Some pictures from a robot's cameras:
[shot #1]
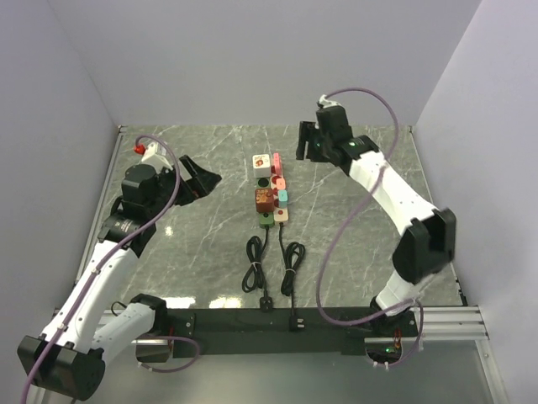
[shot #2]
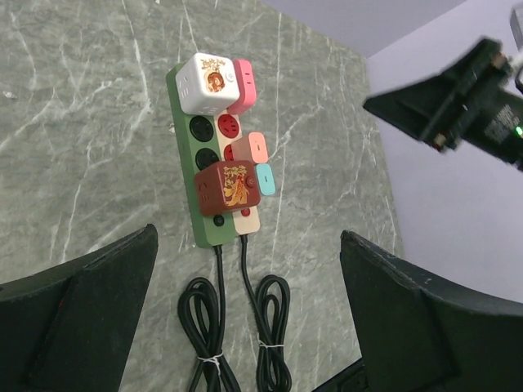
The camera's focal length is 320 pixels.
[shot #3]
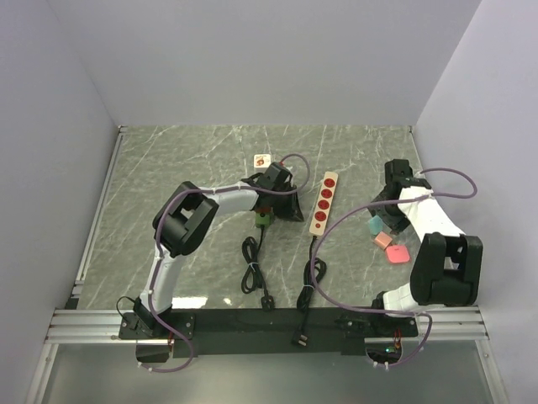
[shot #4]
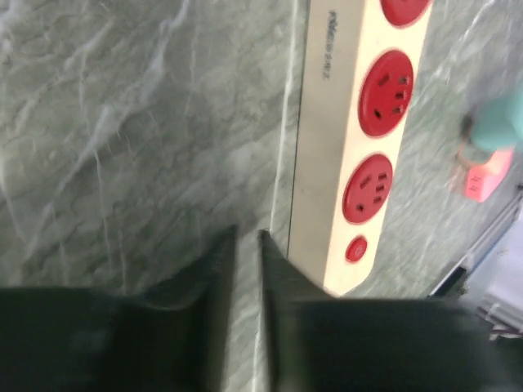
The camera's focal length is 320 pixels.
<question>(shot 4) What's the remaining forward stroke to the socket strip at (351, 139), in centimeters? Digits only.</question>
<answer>2.4</answer>
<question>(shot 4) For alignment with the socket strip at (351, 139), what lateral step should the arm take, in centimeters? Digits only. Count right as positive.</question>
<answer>4.4</answer>
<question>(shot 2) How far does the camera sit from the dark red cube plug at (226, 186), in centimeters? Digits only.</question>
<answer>36.1</answer>
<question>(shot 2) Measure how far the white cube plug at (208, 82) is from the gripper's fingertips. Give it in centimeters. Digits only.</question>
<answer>27.8</answer>
